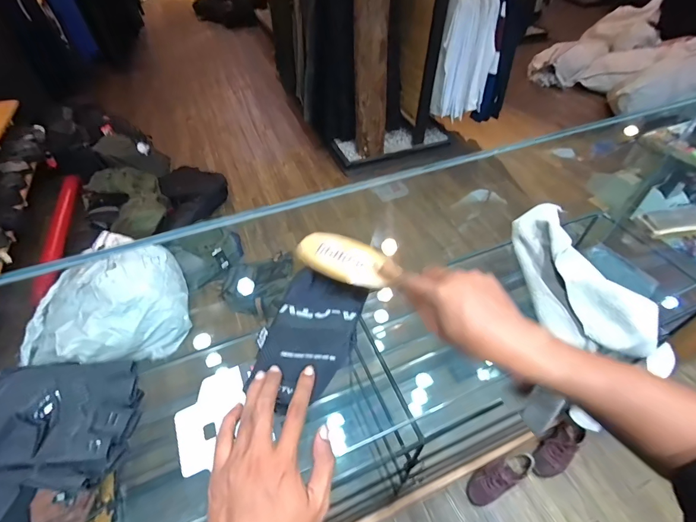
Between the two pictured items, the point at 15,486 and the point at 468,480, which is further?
the point at 468,480

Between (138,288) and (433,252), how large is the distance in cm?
157.6

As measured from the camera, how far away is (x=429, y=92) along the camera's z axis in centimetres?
245.4

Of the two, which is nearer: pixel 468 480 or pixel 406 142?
pixel 468 480

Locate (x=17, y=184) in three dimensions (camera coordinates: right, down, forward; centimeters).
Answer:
(-175.7, -40.6, 184.8)

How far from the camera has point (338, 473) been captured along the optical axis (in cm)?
121.8

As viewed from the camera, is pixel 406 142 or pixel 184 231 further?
pixel 406 142

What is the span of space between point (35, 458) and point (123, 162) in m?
2.268

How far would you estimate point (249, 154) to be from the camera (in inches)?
106.57

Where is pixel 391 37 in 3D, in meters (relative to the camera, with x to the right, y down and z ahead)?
(0.293, -1.502, 2.335)

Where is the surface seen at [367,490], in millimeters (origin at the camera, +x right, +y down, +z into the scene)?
(69, 800, 1211)

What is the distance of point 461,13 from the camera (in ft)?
6.950

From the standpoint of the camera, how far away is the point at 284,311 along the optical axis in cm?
42.7

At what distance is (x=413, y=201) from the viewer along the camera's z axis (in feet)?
7.532

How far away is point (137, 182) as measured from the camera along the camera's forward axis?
2021 millimetres

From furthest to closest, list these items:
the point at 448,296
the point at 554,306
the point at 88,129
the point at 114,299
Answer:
the point at 88,129, the point at 114,299, the point at 554,306, the point at 448,296

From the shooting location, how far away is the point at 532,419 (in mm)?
501

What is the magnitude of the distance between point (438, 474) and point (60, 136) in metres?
2.776

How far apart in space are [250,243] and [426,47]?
1.709 m

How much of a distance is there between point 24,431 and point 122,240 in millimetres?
1506

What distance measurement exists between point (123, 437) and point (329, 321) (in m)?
0.234

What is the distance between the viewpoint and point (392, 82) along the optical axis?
252.3 centimetres

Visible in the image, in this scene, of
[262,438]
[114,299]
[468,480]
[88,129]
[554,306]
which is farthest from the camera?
[88,129]
